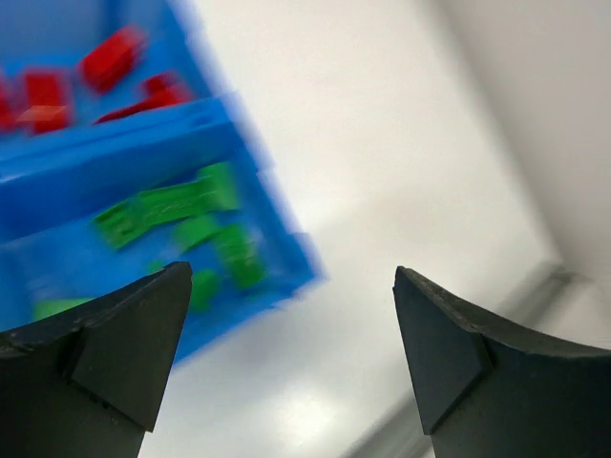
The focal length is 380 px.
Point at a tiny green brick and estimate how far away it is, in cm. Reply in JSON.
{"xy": [198, 229], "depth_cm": 36.1}
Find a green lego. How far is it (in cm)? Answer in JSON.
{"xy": [121, 224], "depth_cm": 32.7}
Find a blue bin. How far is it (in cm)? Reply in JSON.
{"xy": [62, 176], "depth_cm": 24.2}
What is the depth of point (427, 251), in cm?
51.8
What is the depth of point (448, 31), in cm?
68.9
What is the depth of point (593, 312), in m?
0.67
